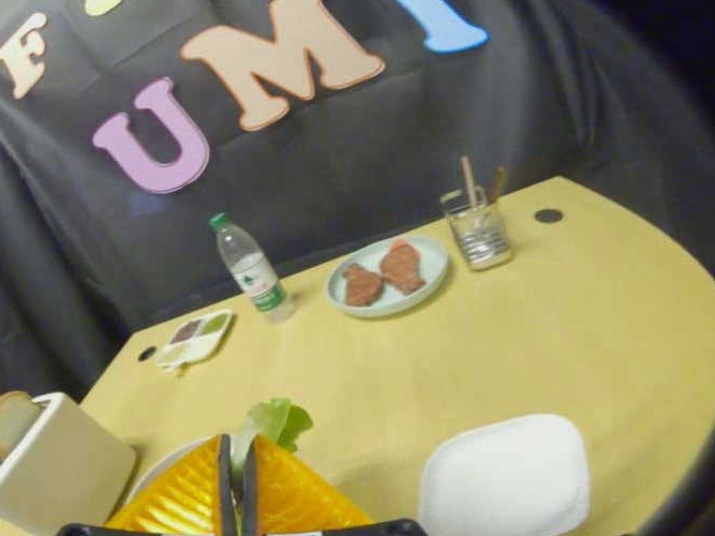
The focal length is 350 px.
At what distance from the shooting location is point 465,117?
0.732 metres

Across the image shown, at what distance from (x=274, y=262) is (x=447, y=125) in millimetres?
595

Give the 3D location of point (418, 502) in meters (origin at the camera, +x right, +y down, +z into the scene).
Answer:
(0.075, 0.225, 0.242)

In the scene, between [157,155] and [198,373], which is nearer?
[198,373]

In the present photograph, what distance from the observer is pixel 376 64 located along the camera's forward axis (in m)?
0.673

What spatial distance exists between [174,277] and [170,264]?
47 mm

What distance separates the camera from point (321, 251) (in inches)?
35.37

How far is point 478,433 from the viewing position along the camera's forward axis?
0.281m

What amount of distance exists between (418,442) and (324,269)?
50.7 centimetres

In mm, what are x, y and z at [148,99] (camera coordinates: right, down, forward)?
(-470, -514, 676)

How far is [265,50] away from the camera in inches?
25.27

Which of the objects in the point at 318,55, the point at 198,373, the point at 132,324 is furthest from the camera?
the point at 132,324

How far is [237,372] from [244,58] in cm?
76.7

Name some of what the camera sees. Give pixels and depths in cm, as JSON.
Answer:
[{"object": "toaster", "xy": [50, 473], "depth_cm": 20.5}]

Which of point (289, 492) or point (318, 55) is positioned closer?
point (289, 492)

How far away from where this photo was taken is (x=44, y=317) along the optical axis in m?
0.674

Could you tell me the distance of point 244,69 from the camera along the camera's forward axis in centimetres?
66.2

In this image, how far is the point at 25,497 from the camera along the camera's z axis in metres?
0.154
